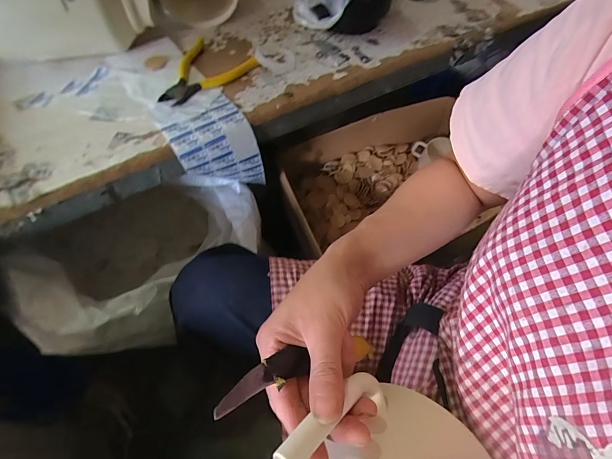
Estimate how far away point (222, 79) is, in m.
0.50
